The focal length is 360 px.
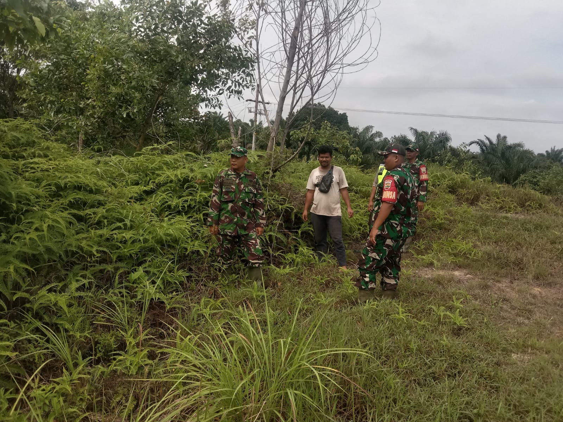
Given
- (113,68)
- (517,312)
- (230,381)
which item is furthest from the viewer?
(113,68)

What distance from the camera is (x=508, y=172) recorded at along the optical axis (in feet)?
51.1

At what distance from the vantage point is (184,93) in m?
7.36

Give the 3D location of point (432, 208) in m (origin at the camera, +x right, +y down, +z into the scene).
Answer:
(3.24, -0.05, 7.77)

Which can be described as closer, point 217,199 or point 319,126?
point 217,199

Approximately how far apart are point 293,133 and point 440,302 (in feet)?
26.8

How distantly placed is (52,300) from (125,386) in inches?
36.4

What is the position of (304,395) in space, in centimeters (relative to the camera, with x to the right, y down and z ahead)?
(13, 104, 203)

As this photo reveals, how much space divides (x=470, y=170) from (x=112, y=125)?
11.2 meters

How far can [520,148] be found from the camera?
16.0 metres

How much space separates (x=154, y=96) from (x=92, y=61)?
114 centimetres

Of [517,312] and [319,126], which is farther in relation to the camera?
[319,126]

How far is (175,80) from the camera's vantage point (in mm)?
7113

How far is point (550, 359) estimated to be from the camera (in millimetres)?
2721

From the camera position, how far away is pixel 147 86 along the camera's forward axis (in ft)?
20.6

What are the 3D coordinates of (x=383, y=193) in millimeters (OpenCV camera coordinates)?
(990, -169, 3494)

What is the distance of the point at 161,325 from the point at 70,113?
5.30 metres

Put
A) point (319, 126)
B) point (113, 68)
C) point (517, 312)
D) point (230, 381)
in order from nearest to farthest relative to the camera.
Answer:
point (230, 381) < point (517, 312) < point (113, 68) < point (319, 126)

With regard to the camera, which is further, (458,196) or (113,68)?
(458,196)

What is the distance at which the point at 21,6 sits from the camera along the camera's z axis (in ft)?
6.95

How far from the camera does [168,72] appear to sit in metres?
6.99

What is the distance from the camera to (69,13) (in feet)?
23.0

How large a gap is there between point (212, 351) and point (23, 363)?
1.31 m
